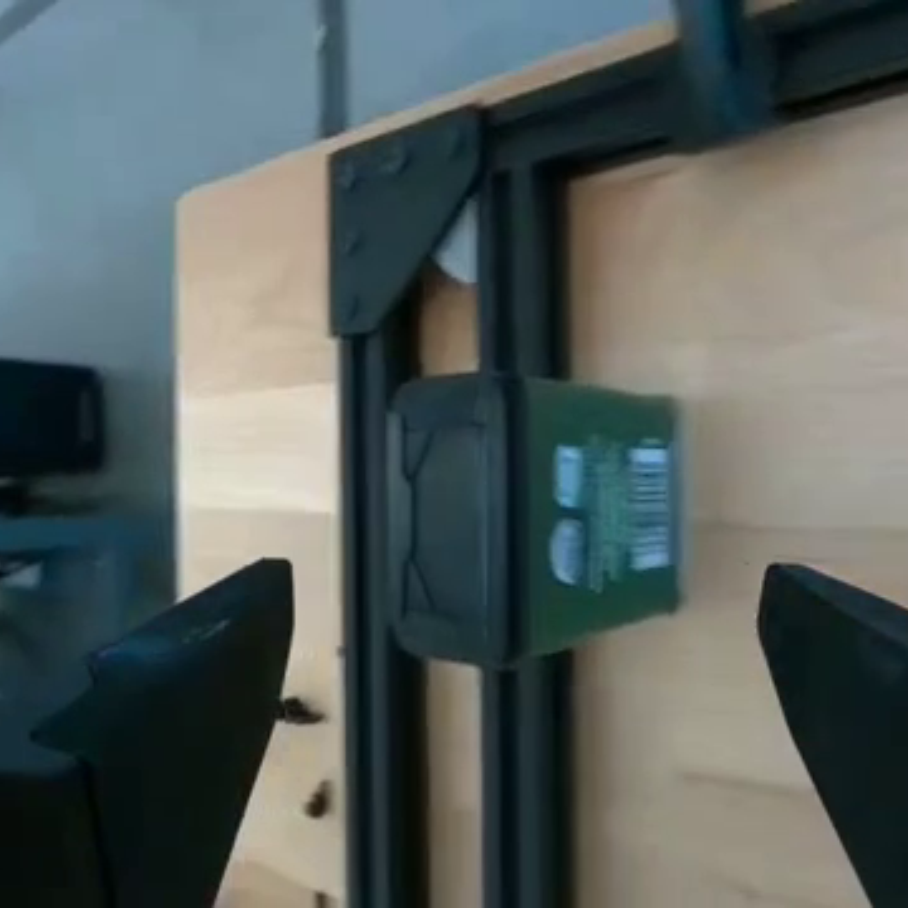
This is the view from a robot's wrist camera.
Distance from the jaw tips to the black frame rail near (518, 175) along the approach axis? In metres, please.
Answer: 0.147
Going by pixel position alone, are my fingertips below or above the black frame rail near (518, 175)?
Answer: below
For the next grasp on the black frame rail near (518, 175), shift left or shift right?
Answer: right
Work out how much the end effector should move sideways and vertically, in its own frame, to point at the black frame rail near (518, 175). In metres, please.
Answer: 0.013 right; 0.053 up
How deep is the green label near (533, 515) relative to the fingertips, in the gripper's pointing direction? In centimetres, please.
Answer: 5.0
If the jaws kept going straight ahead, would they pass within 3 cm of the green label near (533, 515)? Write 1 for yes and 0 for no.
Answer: 1
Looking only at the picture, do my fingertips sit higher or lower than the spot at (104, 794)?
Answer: higher
